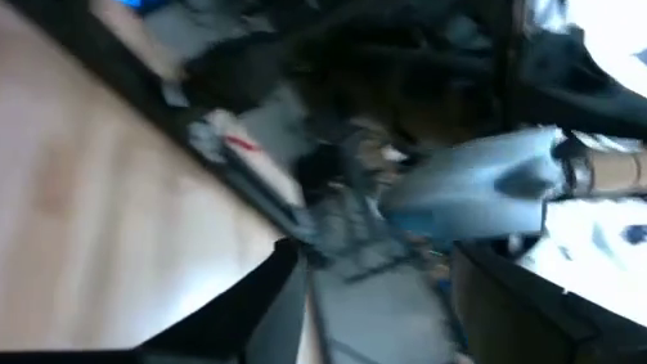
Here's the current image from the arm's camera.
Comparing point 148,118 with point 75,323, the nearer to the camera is point 75,323.
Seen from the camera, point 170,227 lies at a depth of 45.8 centimeters.
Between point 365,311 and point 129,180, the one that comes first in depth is point 129,180.
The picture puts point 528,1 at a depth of 16.9 centimeters.
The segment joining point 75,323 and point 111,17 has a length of 37.3 centimeters.
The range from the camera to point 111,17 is 51.8 centimeters.
